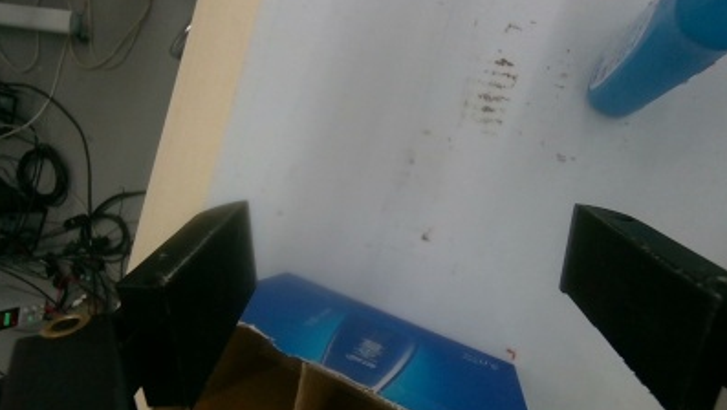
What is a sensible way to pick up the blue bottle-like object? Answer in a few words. Grip gently around its sides.
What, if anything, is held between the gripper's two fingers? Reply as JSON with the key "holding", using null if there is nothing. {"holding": null}
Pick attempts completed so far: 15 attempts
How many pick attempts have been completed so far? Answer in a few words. 15 attempts
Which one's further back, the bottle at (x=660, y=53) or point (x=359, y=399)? The more distant is point (x=359, y=399).
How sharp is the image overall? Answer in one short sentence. The image is somewhat soft and grainy, without crisp detail.
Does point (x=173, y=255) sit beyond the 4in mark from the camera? no
